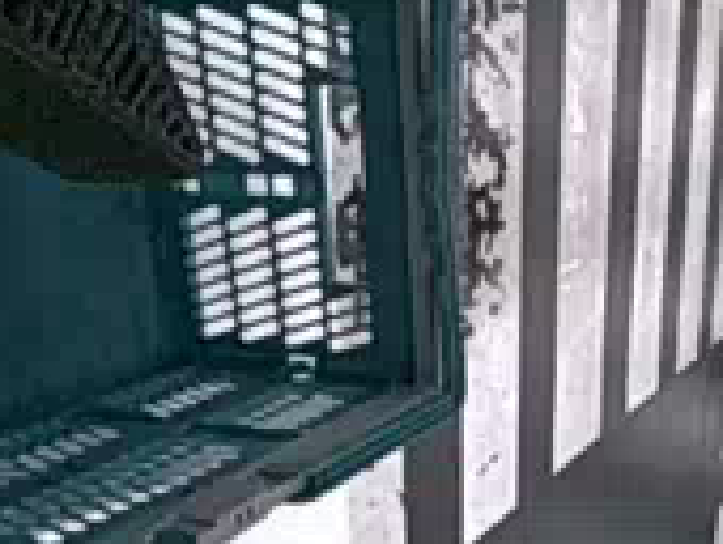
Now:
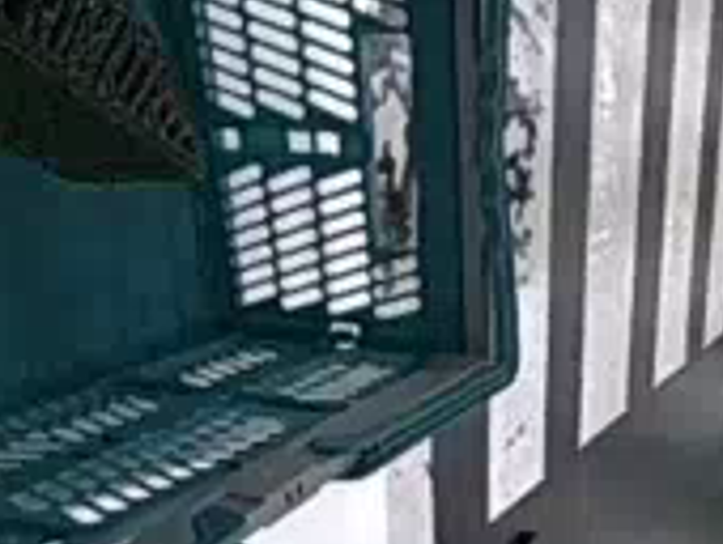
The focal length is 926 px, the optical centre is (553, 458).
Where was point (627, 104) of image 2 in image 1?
[596, 135]
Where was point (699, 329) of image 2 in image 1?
[672, 355]
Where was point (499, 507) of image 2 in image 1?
[473, 534]
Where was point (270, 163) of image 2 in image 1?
[228, 204]
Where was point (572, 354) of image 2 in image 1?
[544, 381]
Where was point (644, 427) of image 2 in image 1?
[618, 452]
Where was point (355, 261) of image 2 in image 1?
[310, 296]
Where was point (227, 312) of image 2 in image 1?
[187, 345]
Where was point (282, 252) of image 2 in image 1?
[241, 288]
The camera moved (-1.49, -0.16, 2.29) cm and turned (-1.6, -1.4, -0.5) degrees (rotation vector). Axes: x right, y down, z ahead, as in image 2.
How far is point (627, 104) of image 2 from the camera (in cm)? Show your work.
Match in image 1: (596, 135)
Lens distortion: small
With the camera's turn undone = (596, 135) rotated by (1.6, 1.4, 0.5) degrees = (622, 106)
Disparity in x = 622 - 627 = -5 px, too small to triangulate
Depth ≈ 322.0 cm
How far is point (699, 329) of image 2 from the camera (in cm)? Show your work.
Match in image 1: (672, 355)
Lens distortion: small
With the camera's turn undone = (672, 355) rotated by (1.6, 1.4, 0.5) degrees = (697, 329)
Disparity in x = 697 - 699 = -2 px, too small to triangulate
Depth ≈ 484.0 cm
